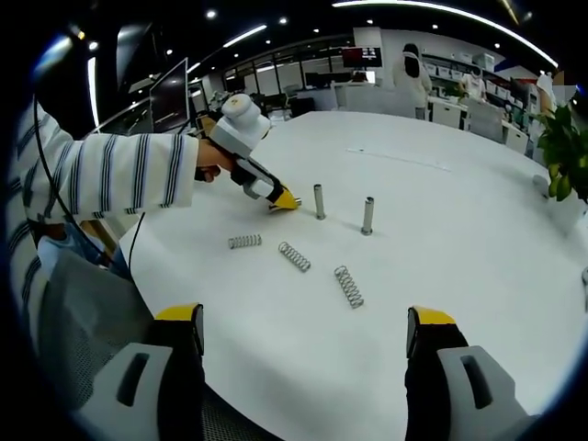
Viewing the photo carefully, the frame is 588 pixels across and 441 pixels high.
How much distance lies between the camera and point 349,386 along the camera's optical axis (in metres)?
0.130

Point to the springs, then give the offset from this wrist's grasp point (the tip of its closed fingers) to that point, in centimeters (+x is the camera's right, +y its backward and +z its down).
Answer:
[294, 255], offset (-1.4, -13.0, -2.0)

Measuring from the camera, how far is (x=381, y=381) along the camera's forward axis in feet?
0.414

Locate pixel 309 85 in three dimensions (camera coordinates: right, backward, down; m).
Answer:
(0.195, -4.225, -3.682)

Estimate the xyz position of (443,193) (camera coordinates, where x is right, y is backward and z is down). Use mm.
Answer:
(285, -313, -62)

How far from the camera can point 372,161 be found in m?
0.443

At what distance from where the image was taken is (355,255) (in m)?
0.246

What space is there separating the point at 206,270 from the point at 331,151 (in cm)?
44.0

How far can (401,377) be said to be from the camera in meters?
0.124

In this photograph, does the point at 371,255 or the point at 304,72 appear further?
the point at 304,72

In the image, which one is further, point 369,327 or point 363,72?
point 363,72

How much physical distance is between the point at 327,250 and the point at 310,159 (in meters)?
0.310

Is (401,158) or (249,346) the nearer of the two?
(249,346)

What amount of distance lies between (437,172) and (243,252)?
45.6cm

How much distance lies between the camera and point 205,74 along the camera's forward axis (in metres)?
4.113

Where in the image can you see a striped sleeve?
(119, 179)

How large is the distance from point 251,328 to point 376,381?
5.68 inches

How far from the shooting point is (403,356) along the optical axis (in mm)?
139

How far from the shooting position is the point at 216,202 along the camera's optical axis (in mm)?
405
